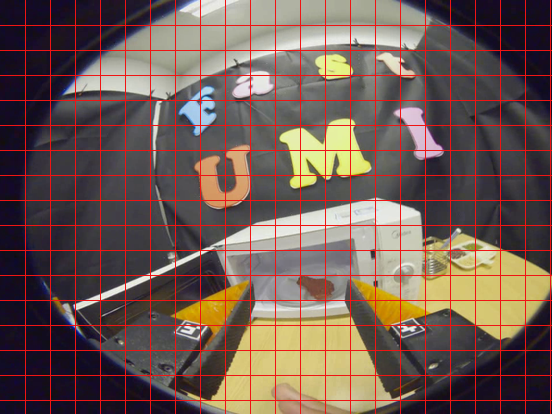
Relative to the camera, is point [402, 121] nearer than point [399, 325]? No.
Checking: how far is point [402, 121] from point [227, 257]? 0.926m.
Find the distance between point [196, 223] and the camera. 0.855m.
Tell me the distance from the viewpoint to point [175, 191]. 0.874m.
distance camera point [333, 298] 0.375m.
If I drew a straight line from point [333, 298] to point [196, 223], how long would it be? 0.735m.
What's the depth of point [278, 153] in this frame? 0.812m.
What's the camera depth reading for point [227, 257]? 0.396m.
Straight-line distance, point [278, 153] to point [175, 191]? 0.576m.
